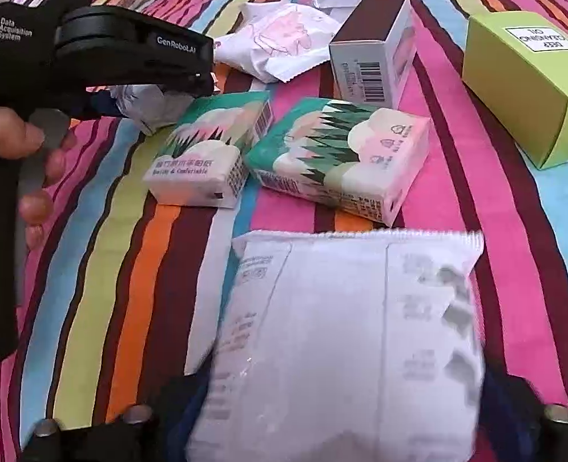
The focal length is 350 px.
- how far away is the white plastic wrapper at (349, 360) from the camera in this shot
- 8.3 cm
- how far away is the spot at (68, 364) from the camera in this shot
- 15.1 cm
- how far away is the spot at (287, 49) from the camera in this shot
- 22.8 cm
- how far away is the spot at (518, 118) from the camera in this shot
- 15.0 cm
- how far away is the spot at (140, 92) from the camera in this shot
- 19.6 cm
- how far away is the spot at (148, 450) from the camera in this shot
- 6.8 cm
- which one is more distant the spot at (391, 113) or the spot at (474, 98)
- the spot at (474, 98)
